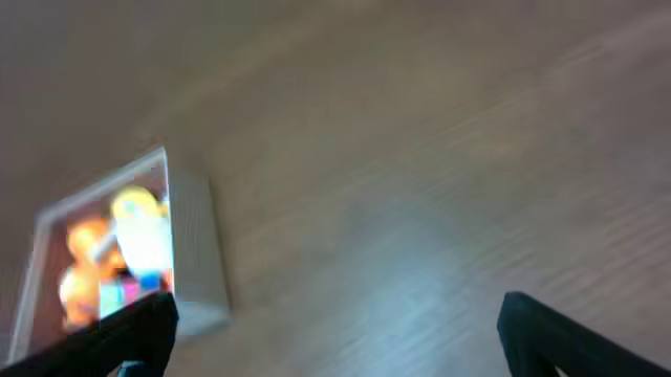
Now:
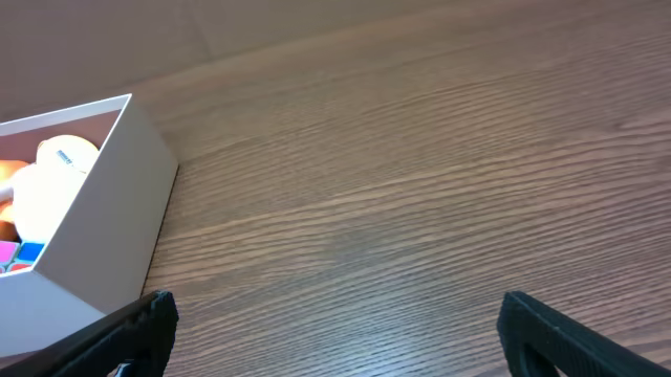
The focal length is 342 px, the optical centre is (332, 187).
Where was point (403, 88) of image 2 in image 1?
[370, 71]
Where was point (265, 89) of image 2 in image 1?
[256, 96]
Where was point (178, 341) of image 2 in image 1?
[265, 311]
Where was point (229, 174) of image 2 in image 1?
[254, 183]
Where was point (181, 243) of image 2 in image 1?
[240, 245]
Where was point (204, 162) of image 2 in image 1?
[231, 177]
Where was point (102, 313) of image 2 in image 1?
[213, 307]
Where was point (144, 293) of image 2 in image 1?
[229, 287]
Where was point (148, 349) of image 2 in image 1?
on the gripper
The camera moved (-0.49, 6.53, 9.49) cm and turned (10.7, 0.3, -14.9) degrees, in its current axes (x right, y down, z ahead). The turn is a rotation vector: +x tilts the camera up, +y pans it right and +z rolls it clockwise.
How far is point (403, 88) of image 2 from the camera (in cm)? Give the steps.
Match in image 1: (370, 71)
Lens distortion: small
Corrected for the turn = (370, 71) rotated by (-10.7, -0.3, 14.9) degrees = (386, 151)
Shift in y = 151 - 88 = 63 px
Pixels from centre = 151 - 187 = -36 px
Depth = (focal length × move down - pixels from centre × move ahead) / shift = (342 × 6.53 - (-36) × 9.49) / 63 = (2233.26 - (-341.64)) / 63 = 2574.9 / 63 = 40.9 cm
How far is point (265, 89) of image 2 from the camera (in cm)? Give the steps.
Match in image 1: (256, 96)
Lens distortion: small
Corrected for the turn = (256, 96) rotated by (-10.7, -0.3, 14.9) degrees = (274, 145)
Shift in y = 145 - 89 = 56 px
Pixels from centre = 145 - 187 = -42 px
Depth = (focal length × move down - pixels from centre × move ahead) / shift = (342 × 6.53 - (-42) × 9.49) / 56 = (2233.26 - (-398.58)) / 56 = 2631.84 / 56 = 47.0 cm
